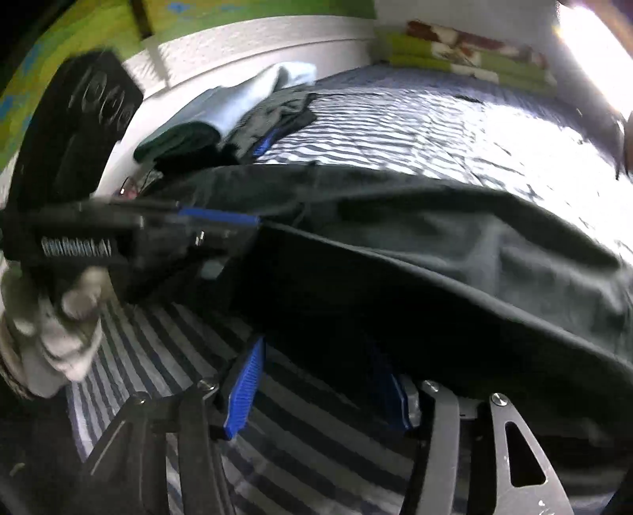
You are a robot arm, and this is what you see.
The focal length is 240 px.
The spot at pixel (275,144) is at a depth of 40 cm.
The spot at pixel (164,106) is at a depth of 52 cm.
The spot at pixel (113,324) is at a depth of 24 cm.
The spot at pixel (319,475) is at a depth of 11 cm.
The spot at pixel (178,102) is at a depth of 55 cm.
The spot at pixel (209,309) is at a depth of 20 cm.
